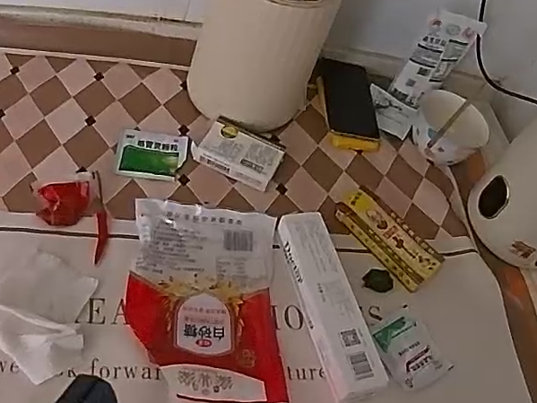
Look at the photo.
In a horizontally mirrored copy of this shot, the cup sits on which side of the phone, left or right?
left

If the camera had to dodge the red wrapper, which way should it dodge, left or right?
right

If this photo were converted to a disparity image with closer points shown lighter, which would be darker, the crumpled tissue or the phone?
the phone

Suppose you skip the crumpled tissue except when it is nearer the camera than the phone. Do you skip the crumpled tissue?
no

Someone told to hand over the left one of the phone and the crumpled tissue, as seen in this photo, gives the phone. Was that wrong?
yes

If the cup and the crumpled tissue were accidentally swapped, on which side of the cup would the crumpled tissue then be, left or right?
right

